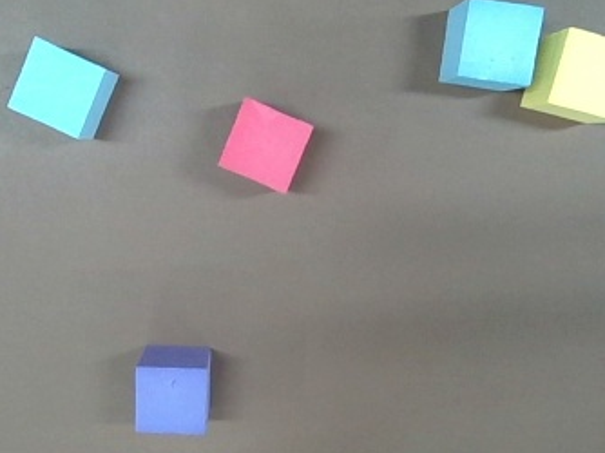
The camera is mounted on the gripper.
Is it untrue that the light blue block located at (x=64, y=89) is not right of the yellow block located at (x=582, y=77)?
no

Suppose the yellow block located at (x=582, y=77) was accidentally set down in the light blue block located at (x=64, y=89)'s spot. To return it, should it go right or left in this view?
right

